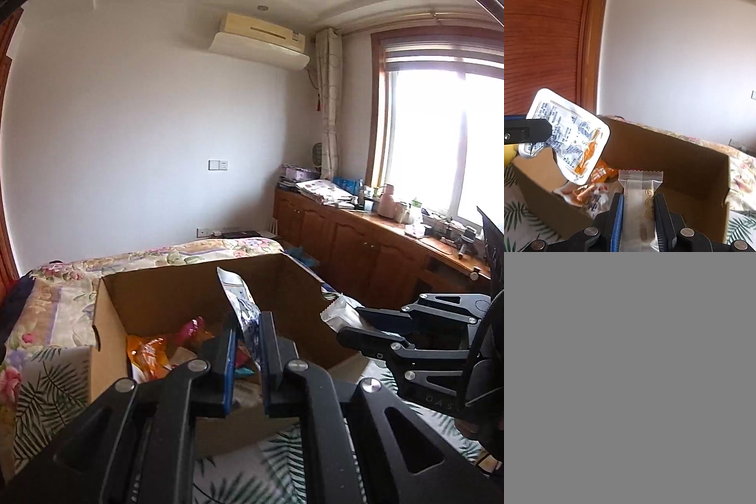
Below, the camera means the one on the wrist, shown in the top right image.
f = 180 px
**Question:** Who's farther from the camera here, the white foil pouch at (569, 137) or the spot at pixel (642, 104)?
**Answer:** The farther one is the spot at pixel (642, 104).

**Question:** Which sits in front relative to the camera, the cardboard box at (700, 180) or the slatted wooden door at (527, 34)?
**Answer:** The cardboard box is closer to the camera.

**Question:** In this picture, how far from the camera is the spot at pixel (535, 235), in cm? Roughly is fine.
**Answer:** I'd say 23 centimeters.

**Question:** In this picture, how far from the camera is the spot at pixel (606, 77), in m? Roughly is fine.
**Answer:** It's 2.30 meters away.

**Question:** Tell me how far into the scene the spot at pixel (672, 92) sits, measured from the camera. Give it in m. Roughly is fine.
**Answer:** Depth: 1.97 meters.

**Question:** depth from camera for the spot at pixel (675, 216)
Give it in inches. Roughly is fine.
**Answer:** Estimated at 3 inches.

